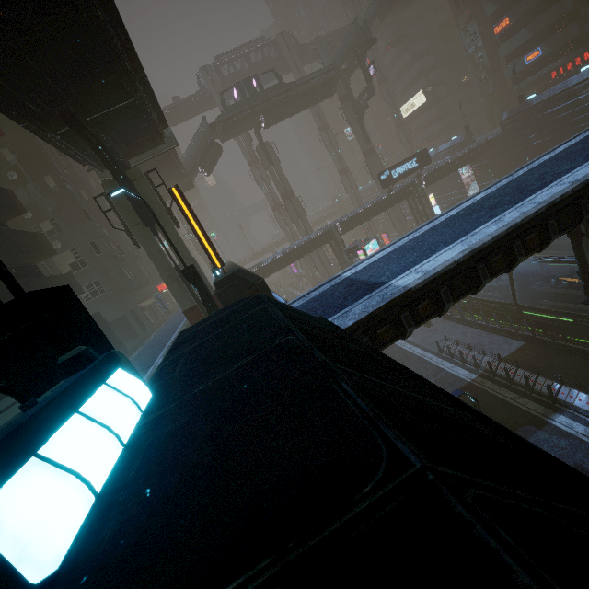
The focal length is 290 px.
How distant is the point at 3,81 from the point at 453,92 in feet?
247

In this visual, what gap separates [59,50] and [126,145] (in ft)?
26.4

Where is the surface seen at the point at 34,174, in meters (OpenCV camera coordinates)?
(-21.15, -9.77, 23.95)

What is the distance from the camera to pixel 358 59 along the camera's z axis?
40.4 metres

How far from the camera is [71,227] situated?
24969mm

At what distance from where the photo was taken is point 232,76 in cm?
5366

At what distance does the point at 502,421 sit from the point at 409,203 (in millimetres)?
34592

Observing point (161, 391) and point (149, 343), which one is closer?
point (161, 391)

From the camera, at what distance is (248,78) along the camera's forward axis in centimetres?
3769

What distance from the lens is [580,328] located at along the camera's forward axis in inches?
709

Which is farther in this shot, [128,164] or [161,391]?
[128,164]

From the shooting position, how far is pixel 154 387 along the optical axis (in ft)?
7.10

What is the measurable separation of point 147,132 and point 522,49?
176 feet

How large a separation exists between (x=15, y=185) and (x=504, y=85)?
67.1 meters

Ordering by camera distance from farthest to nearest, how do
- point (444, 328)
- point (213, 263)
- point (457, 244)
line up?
point (444, 328), point (213, 263), point (457, 244)

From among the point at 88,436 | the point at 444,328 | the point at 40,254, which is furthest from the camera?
the point at 444,328

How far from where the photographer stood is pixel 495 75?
47.8 metres

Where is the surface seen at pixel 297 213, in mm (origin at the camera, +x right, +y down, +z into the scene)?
(514, -12860, 47031)

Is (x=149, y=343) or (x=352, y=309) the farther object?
(x=149, y=343)

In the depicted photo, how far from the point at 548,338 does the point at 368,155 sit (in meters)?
39.1

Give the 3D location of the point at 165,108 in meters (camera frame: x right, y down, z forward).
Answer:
(-22.78, -32.83, 51.88)

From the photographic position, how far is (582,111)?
3162 centimetres

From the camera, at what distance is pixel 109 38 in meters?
10.6
